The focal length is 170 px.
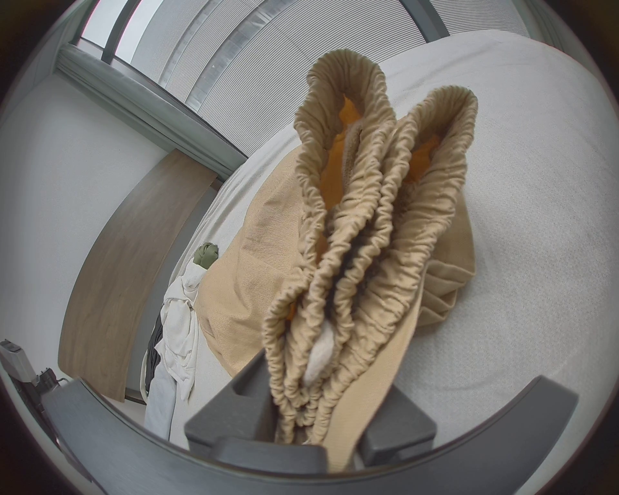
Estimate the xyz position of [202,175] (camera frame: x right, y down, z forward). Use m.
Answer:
(-0.752, -0.517, 1.007)

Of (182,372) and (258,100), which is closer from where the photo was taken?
(182,372)

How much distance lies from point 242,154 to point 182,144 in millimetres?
426

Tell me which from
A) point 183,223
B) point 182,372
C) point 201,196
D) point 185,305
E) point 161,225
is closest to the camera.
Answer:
point 182,372

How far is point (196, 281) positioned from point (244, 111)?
1053 mm

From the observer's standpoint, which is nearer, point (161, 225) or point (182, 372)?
point (182, 372)

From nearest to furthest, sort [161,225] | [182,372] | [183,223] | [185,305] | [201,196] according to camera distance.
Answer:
[182,372] → [185,305] → [161,225] → [183,223] → [201,196]

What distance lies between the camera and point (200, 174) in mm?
994

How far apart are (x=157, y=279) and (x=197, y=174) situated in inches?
29.10

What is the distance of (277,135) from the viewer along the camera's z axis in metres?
0.685

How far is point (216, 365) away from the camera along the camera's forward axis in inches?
6.21

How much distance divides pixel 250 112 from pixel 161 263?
1.005 metres

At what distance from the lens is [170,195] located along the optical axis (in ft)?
2.655

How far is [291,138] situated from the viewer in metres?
0.384

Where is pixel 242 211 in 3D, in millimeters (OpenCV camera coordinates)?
(-146, -81, 352)

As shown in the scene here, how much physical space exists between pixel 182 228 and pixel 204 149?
0.544 m

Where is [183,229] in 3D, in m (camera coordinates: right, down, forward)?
(-0.750, -0.110, 0.854)

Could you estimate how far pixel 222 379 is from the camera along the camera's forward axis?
0.140m

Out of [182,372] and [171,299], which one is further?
[171,299]

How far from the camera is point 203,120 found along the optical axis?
2.748 ft

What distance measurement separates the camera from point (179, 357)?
0.205m

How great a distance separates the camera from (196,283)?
290 mm

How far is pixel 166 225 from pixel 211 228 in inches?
21.17
